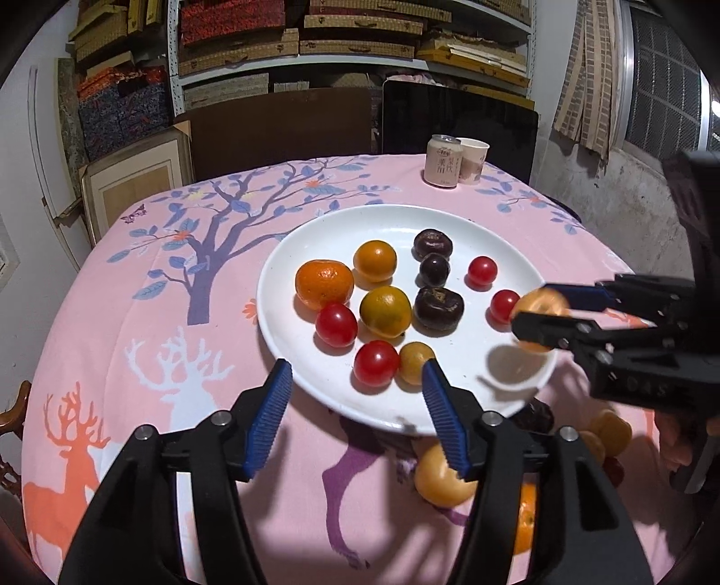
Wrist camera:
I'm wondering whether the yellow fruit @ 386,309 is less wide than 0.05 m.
yes
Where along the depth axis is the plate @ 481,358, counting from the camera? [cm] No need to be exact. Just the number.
20
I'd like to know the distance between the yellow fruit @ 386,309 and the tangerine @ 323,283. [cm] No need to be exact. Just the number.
5
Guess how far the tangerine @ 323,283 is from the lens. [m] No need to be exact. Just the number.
0.20
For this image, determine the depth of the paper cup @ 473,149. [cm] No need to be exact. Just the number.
42
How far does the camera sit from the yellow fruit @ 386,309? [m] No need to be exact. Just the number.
0.19
